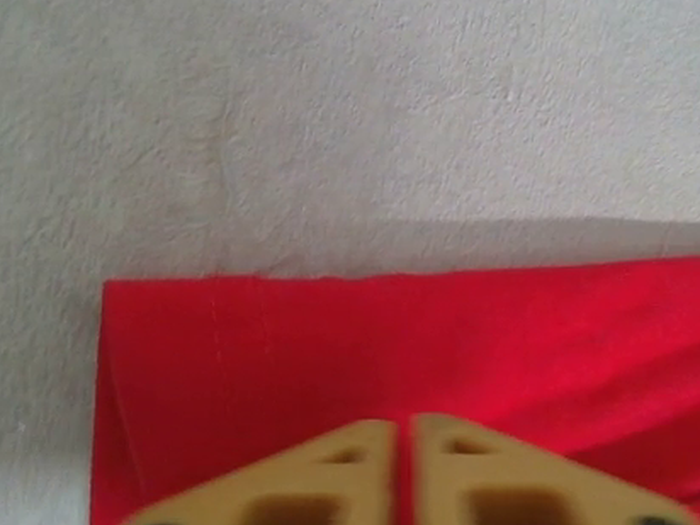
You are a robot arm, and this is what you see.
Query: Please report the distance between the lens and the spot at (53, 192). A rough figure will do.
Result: ~9 centimeters
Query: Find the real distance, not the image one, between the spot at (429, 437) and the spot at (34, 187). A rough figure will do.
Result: ~6 centimeters
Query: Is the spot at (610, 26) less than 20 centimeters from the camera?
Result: yes
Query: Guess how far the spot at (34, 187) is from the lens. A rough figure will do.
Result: ~9 centimeters
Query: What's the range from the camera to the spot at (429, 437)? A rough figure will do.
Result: ~8 centimeters
